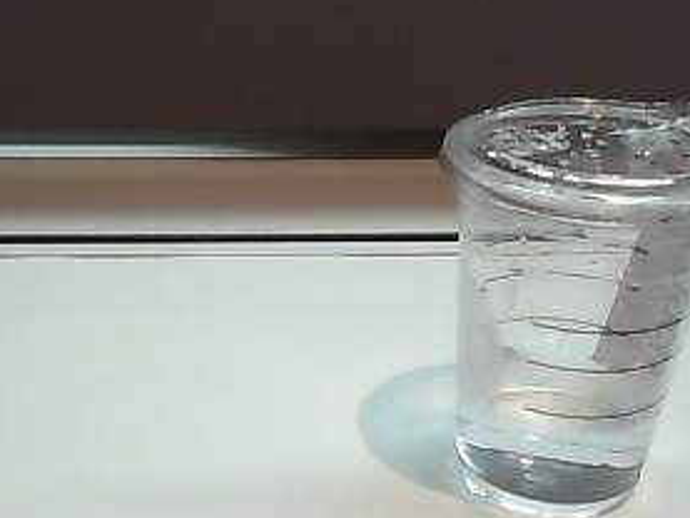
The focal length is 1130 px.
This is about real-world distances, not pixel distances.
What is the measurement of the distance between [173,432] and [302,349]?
87 millimetres

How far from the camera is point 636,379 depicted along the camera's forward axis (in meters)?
0.371

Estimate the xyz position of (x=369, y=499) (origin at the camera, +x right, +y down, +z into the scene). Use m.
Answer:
(0.009, 0.086, 0.400)

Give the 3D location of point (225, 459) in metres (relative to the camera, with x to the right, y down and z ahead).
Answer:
(-0.045, 0.075, 0.417)

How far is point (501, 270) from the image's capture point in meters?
0.362

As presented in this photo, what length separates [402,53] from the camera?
2.304 ft

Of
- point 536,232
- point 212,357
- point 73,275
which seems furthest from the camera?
point 73,275

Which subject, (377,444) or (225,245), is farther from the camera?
(225,245)

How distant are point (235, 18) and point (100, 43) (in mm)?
81

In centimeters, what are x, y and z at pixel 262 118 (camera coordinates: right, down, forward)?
(-5.1, -8.7, 71.2)

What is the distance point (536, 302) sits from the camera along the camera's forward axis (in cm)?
36.0

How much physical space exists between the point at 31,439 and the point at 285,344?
0.422 feet

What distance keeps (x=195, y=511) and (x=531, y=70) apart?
419mm

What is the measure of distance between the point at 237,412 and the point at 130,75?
1.010 ft

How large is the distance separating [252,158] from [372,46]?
0.344ft

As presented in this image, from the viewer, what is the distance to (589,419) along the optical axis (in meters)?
0.376

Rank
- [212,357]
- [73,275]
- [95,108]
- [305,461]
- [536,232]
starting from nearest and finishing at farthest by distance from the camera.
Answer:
[536,232] → [305,461] → [212,357] → [73,275] → [95,108]

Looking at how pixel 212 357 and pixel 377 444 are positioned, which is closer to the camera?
pixel 377 444

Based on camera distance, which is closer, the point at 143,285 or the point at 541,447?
the point at 541,447

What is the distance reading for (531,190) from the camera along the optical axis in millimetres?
344

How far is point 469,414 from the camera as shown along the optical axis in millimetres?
398

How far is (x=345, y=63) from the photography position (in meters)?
0.701

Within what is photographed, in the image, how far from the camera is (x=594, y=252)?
345 mm
